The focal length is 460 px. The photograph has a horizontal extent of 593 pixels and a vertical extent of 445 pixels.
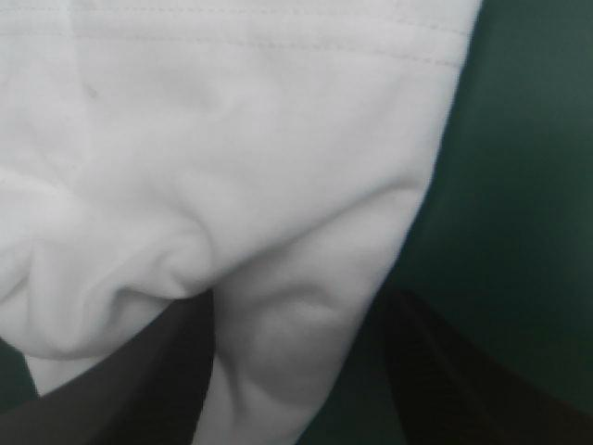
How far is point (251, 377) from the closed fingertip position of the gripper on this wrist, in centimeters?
2.1

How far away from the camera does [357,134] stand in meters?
0.103

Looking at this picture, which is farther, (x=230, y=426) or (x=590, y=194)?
(x=230, y=426)

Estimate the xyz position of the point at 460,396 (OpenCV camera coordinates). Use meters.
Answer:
(0.026, 0.031, 0.074)

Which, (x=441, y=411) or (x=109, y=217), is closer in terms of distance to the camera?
(x=441, y=411)

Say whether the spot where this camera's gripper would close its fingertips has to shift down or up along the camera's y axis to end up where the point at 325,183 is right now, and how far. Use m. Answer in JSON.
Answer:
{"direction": "up", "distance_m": 0.036}

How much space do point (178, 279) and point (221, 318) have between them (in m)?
0.019

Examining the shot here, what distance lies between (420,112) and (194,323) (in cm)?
6.9

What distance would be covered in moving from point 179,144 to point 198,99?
12mm

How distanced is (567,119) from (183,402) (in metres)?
0.104

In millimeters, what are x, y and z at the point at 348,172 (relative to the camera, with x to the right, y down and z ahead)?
(12, -6, 104)

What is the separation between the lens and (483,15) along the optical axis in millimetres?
109

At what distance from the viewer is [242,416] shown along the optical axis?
0.421ft

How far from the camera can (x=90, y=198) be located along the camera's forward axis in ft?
0.391

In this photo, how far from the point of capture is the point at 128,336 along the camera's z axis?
0.388ft

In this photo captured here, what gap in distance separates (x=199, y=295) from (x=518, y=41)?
0.314 feet

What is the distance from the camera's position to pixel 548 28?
10.4 cm

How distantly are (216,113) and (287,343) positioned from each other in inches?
2.37

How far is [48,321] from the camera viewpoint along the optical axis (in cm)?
11.6

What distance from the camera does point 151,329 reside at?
0.094 m

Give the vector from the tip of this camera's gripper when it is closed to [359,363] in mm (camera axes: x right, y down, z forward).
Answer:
(17, 13, 5)

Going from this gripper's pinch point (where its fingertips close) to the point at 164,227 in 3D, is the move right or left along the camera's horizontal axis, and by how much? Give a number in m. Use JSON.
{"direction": "left", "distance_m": 0.034}

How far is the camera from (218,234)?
107 millimetres

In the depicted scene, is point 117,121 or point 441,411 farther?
point 117,121

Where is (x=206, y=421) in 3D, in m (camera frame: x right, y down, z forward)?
(-0.025, 0.062, 0.130)
